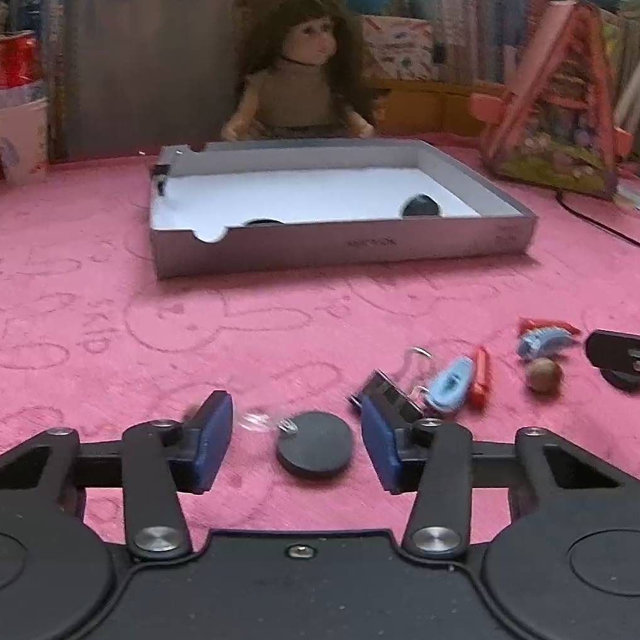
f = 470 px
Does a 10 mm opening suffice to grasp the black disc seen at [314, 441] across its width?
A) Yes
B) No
B
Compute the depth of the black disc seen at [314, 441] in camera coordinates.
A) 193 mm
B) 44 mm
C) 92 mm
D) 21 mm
A
